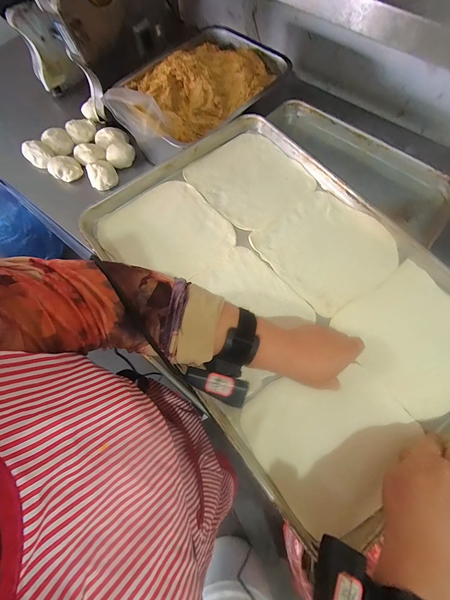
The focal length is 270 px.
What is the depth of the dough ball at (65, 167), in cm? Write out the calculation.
Opposite edges: (47, 170), (83, 170)
Real size ≈ 8.9 cm
Size in the image = 83 - 47 = 36 px
Depth = focal length · real size / size in the image = 270 · 8.9 / 36 = 66.8 cm
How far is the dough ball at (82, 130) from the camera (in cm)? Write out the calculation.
Opposite edges: (65, 130), (96, 130)
Real size ≈ 8.4 cm
Size in the image = 96 - 65 = 31 px
Depth = focal length · real size / size in the image = 270 · 8.4 / 31 = 73.2 cm
